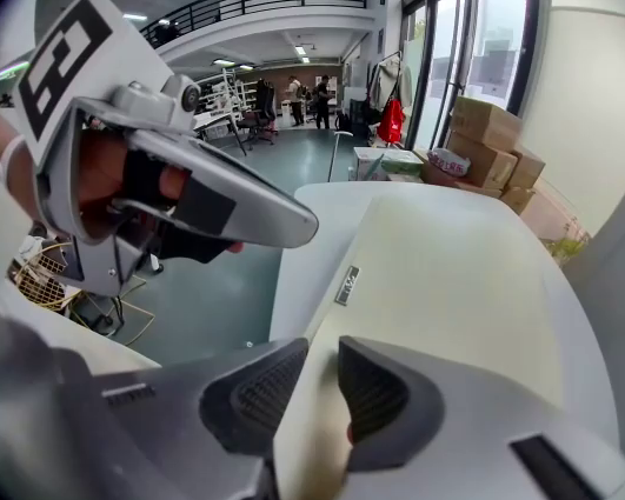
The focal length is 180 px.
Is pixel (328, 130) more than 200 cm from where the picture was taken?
yes
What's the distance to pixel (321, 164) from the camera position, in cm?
227.4 cm
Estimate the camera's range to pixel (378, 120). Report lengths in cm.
222.5 cm
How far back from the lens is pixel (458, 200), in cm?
33.8 cm
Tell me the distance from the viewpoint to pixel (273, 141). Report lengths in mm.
3164 mm
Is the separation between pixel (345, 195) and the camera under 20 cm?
no
